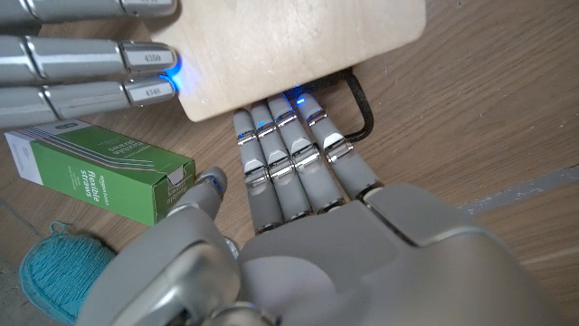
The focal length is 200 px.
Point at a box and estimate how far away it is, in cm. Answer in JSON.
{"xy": [95, 164], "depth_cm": 23.7}
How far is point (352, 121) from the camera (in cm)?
22.8
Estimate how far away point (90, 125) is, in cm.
30.6
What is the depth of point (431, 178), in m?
0.236
